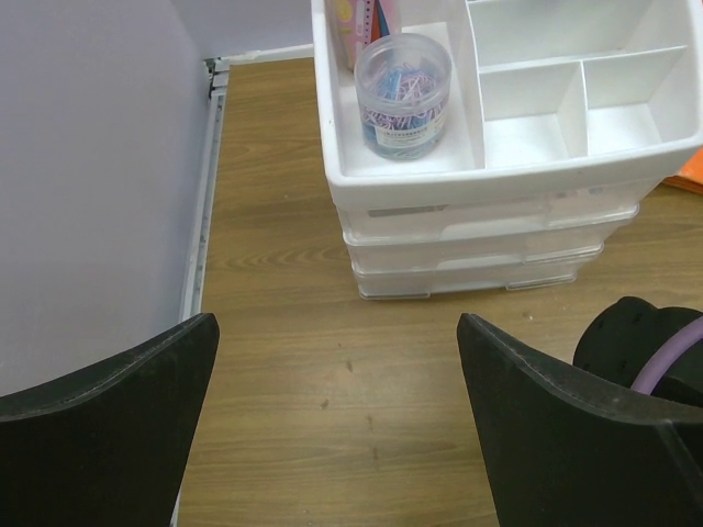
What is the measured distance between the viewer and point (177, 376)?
4.60 inches

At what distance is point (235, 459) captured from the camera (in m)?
0.43

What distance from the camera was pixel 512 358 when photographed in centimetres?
10.2

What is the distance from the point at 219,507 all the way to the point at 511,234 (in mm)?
375

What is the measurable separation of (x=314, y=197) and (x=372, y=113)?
0.899 ft

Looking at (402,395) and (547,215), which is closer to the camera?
(547,215)

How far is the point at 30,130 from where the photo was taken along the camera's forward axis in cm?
33.3

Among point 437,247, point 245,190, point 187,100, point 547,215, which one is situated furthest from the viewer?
point 187,100

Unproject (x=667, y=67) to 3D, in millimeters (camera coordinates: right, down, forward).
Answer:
(196, -126, 266)

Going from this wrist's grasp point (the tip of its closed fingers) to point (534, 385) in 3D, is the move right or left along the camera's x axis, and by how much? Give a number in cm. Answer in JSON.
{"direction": "right", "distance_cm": 4.3}

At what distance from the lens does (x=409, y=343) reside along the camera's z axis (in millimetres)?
455

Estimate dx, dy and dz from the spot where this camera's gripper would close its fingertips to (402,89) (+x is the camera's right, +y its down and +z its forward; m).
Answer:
(0.036, -0.130, 0.117)

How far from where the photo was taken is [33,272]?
0.33 meters

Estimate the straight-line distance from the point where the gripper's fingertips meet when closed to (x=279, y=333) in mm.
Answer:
339

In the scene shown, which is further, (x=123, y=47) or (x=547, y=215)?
(x=123, y=47)

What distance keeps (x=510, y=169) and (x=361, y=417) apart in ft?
0.94

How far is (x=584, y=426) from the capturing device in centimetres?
6.9

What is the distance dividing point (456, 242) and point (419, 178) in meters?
0.10

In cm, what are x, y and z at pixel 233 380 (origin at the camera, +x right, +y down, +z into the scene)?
(-13.0, 12.0, 46.2)

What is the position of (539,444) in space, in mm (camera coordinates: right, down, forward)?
(37, 35, 86)

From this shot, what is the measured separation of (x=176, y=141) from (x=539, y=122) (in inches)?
17.92

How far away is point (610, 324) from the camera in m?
0.24

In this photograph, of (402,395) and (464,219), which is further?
(402,395)

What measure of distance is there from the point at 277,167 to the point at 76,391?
503 millimetres

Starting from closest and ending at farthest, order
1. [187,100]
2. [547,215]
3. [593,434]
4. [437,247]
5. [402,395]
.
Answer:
[593,434]
[547,215]
[437,247]
[402,395]
[187,100]

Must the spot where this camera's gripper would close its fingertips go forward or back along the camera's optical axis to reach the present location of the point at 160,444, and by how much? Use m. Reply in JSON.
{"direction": "back", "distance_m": 0.042}

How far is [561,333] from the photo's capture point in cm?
44.2
